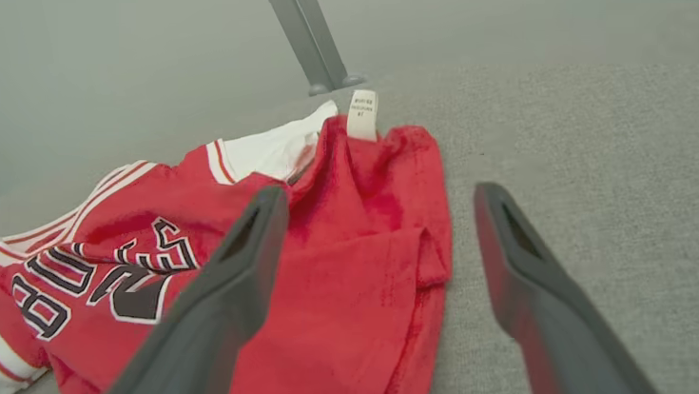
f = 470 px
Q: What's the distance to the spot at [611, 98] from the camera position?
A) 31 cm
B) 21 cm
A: A
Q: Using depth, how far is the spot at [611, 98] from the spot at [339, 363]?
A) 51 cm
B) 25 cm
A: B
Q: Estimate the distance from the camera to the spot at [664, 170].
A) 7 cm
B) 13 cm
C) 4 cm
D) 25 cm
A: D
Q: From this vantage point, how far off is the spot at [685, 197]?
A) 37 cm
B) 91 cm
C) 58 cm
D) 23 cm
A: D
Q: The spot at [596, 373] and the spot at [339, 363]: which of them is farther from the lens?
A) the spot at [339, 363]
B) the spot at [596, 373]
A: A
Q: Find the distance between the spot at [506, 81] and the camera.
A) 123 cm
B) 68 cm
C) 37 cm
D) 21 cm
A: C
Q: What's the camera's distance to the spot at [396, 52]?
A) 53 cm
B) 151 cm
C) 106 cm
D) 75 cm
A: D
